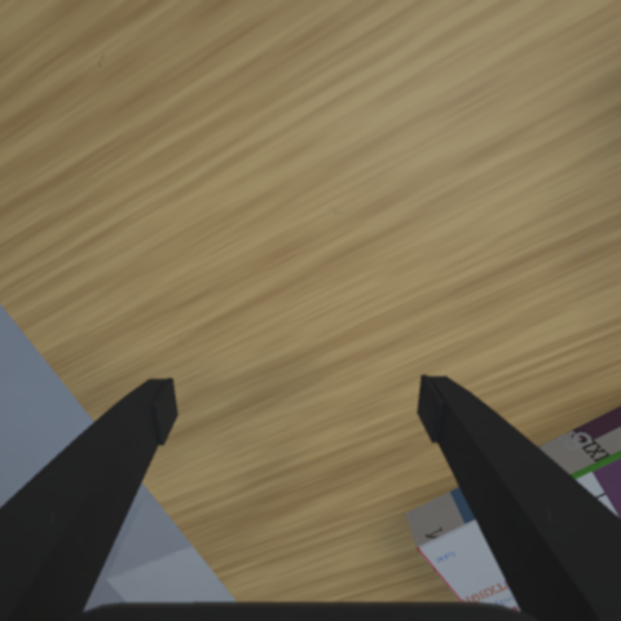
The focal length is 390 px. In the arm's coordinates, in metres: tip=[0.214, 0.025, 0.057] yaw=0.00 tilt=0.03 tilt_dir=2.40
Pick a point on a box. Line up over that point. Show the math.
Box: at (613, 463)
Going straight down, the gripper lands at: (297, 346)
Gap right in the picture: about 0.134 m
Gap up in the picture: about -0.045 m
Picture right, in the arm's axes = (cos(yaw), sin(yaw)) = (cos(0.00), sin(0.00)) = (1.000, 0.000)
Picture up, in the arm's axes = (-sin(yaw), cos(yaw)) = (0.000, 1.000)
Move = gap right * picture right + gap up * picture up = 0.134 * (1.000, 0.000) + (-0.045) * (0.000, 1.000) = (0.134, -0.045) m
Goal = tip + move = (0.214, 0.025) + (0.134, -0.045) = (0.348, -0.020) m
Length of the move = sqrt(0.134^2 + (-0.045)^2) = 0.141 m
Already lined up (within 0.02 m)? 0.141 >= 0.02, so no
